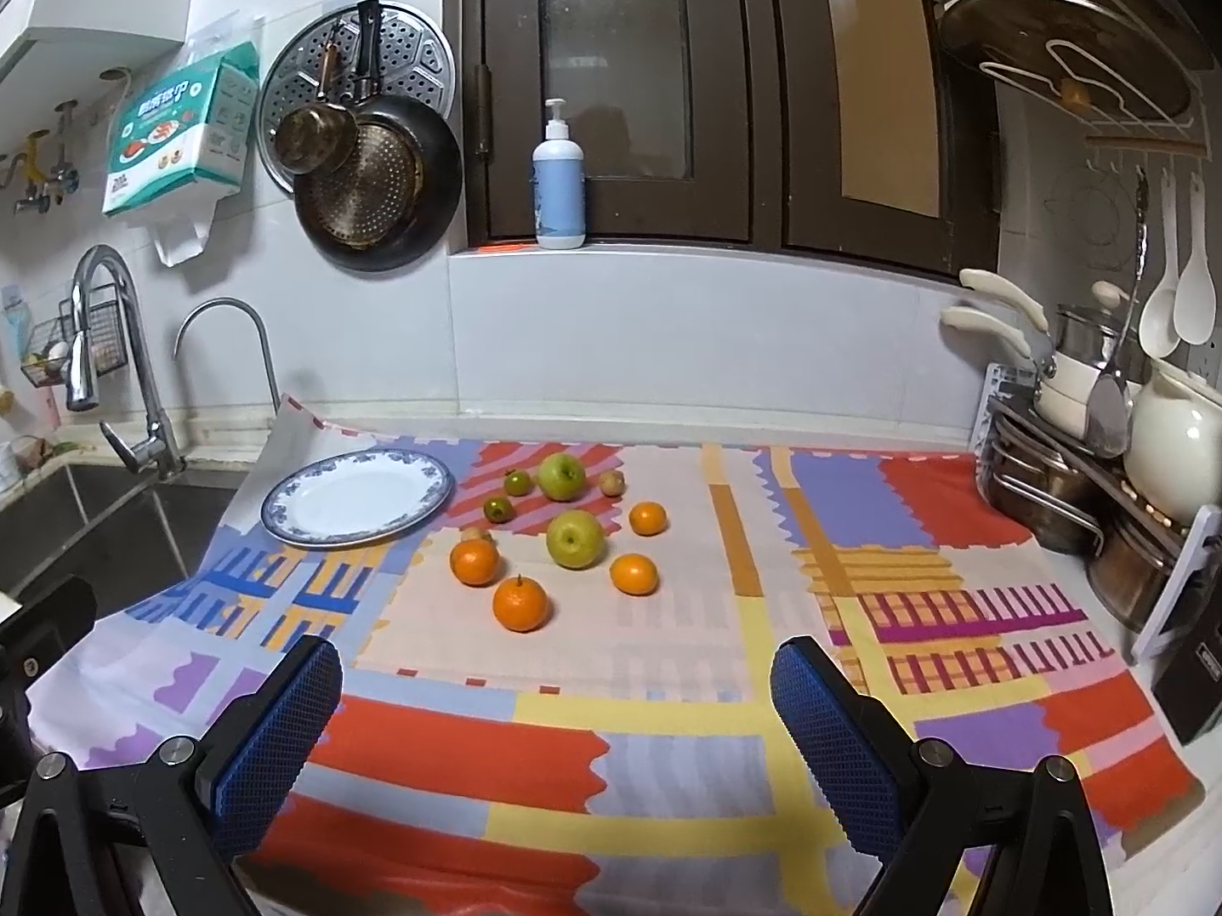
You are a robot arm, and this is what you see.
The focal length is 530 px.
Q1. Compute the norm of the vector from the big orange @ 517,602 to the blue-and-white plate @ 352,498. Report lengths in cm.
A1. approximately 28.4cm

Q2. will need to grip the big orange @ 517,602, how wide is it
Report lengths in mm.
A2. approximately 41mm

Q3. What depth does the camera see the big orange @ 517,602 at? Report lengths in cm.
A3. approximately 36.8cm

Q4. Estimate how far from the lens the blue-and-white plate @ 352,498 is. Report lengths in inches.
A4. approximately 21.9in

